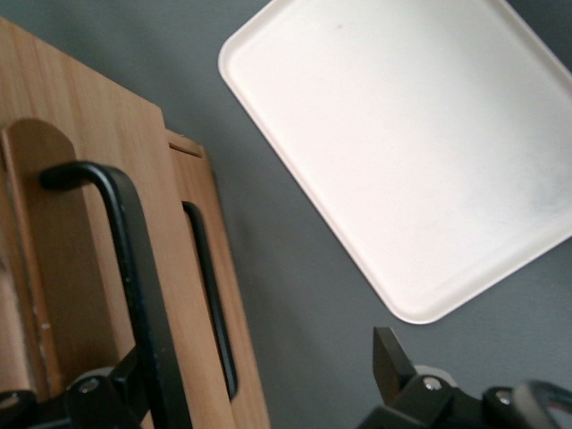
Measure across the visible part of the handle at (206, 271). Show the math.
Real size: about 15.8 cm
Edges: (190, 203), (236, 392)
Size in the image = sqrt((236 - 190)^2 + (392 - 203)^2) = 195 px
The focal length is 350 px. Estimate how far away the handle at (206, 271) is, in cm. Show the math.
Depth = focal length * real size / size in the image = 350 * 15.8 / 195 = 28.4 cm
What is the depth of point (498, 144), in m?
0.346
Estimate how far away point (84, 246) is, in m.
0.152
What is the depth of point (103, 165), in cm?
13.5
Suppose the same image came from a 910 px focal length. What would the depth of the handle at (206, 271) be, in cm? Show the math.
Depth = focal length * real size / size in the image = 910 * 15.8 / 195 = 73.7 cm
